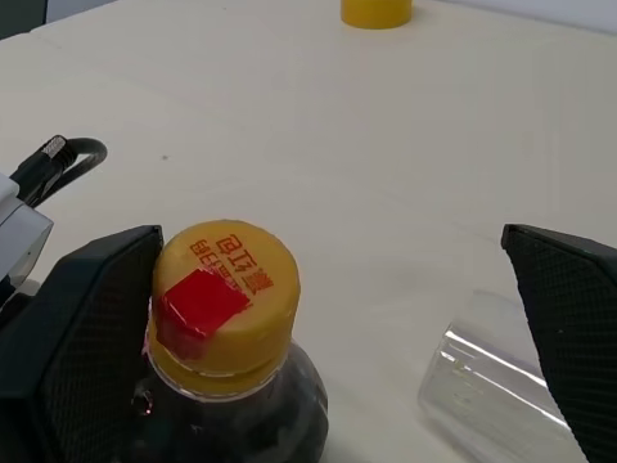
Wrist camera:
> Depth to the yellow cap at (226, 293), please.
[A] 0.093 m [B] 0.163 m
A
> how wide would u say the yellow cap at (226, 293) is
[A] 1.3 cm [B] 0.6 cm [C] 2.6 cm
C
